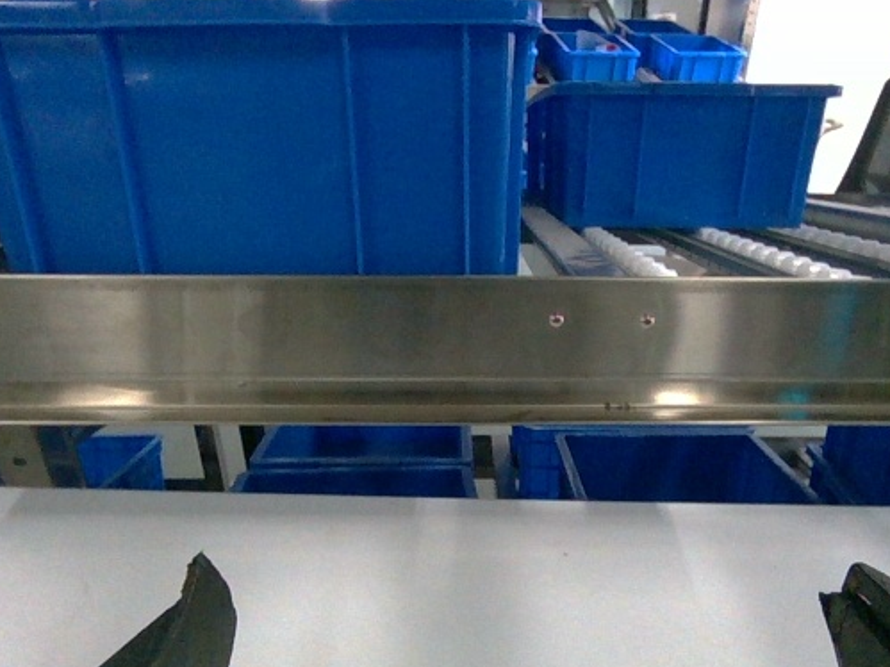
How much lateral travel brings the tool tip in line with the blue crates? Use centimeters. 14.2 centimeters left
How far is it, along the gripper's heading, from the fingertips to the blue crates? Use centimeters. 38.2 centimeters
